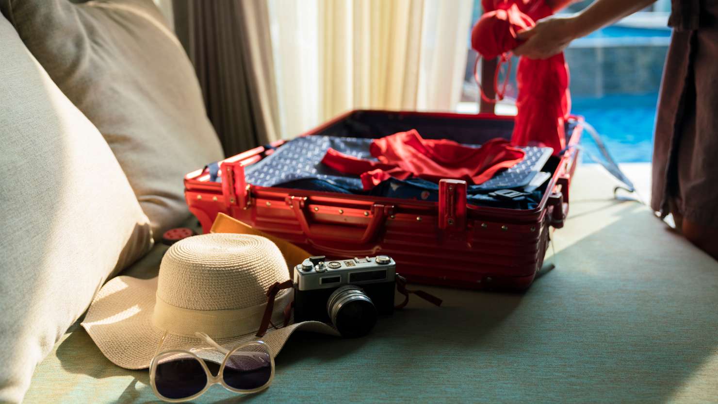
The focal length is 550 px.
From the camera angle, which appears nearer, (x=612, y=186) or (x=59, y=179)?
(x=59, y=179)

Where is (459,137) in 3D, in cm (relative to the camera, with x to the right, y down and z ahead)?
(30, -19, 163)

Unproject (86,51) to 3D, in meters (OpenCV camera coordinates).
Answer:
(-0.55, -0.31, 1.12)

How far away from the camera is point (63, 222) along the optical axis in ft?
2.63

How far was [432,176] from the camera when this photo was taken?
3.64ft

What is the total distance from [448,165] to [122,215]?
663mm

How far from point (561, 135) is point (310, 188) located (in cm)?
69

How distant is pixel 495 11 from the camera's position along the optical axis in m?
1.31

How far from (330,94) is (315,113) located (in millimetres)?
89

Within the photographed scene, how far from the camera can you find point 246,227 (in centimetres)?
103

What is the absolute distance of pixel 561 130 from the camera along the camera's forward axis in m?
1.38

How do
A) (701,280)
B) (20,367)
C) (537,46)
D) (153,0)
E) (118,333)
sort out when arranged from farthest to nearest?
(153,0) → (537,46) → (701,280) → (118,333) → (20,367)

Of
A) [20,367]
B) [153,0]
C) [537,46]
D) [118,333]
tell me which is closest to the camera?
[20,367]

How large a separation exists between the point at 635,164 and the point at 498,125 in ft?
4.54

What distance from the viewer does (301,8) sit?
180 centimetres

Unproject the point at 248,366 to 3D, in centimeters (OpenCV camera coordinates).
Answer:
(-14, 21, 71)

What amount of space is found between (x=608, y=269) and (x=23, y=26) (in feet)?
3.95

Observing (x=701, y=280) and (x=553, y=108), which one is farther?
(x=553, y=108)

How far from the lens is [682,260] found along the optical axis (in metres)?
1.10

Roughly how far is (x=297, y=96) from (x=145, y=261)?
95cm

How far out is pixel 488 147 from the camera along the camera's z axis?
1.20m

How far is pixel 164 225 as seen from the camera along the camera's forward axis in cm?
117
